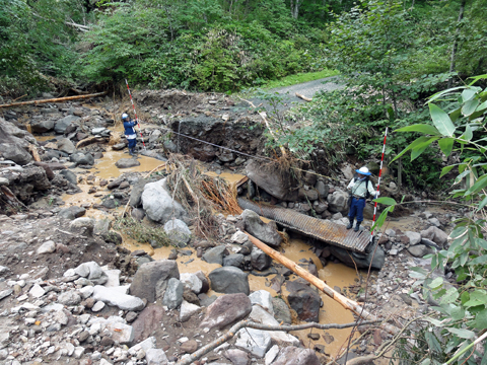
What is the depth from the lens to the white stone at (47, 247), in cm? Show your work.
Edge pixels: (36, 250), (55, 248)
Real span across the line of sight ≈ 25.9 cm
Apparent span = √((55 - 36)² + (250 - 248)²) = 19 px
Focal length ≈ 280 px
Distance = focal length × real span / apparent span = 280 × 25.9 / 19 = 381.7 cm
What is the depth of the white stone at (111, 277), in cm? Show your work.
Edge pixels: (112, 269), (112, 286)
Real span across the line of sight ≈ 23.6 cm
Apparent span = 286 - 269 = 17 px
Distance = focal length × real span / apparent span = 280 × 23.6 / 17 = 388.7 cm
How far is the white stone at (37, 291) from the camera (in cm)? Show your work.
Edge pixels: (32, 286), (42, 296)
Real span across the line of sight ≈ 15.4 cm
Apparent span = √((42 - 32)² + (296 - 286)²) = 14 px
Distance = focal length × real span / apparent span = 280 × 15.4 / 14 = 308.0 cm
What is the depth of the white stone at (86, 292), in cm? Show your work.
Edge pixels: (79, 291), (93, 291)
Real span across the line of sight ≈ 16.7 cm
Apparent span = 93 - 79 = 14 px
Distance = focal length × real span / apparent span = 280 × 16.7 / 14 = 334.0 cm
